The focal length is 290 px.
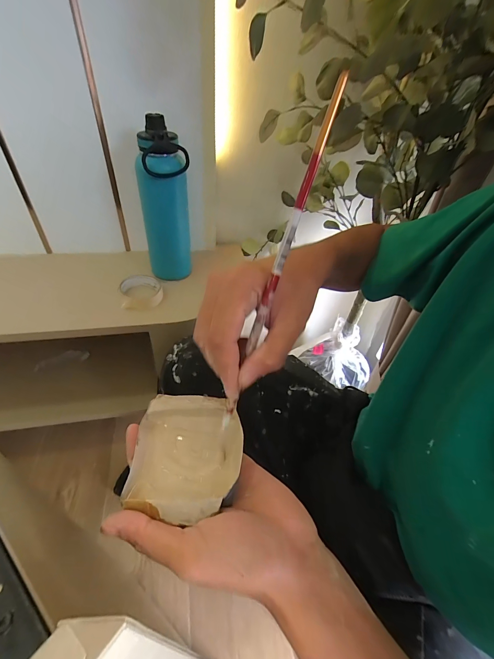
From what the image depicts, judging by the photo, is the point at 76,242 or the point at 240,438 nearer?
the point at 240,438

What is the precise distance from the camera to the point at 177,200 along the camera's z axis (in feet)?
1.767

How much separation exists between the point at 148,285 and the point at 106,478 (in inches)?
22.56

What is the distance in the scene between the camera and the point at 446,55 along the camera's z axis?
0.458 metres

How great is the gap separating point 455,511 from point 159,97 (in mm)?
770

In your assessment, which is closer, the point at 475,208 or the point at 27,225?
the point at 475,208

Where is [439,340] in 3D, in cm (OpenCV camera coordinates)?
(17.9, 1.0, 27.3)

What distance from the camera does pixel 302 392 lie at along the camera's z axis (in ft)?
1.663

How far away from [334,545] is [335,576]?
22.6cm

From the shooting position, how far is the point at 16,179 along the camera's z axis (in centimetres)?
57.9

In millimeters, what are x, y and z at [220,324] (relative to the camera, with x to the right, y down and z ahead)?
(-18, -3, 203)

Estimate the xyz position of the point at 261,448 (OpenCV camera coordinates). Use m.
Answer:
(0.023, 0.185, 0.455)

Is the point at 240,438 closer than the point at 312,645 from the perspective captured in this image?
No

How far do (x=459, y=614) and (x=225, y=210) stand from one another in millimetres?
805

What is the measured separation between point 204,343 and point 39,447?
873 mm

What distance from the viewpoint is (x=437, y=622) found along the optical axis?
1.094ft

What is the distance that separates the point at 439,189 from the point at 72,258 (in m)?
0.777

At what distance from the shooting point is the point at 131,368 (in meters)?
0.790

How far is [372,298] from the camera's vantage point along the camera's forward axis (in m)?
0.378

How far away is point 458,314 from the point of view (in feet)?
0.826

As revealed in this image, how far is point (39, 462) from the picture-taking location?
803 millimetres

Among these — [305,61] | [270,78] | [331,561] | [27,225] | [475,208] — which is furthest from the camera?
[27,225]

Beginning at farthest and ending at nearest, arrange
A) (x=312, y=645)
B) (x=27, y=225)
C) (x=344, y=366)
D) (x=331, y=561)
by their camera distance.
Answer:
(x=344, y=366)
(x=27, y=225)
(x=331, y=561)
(x=312, y=645)
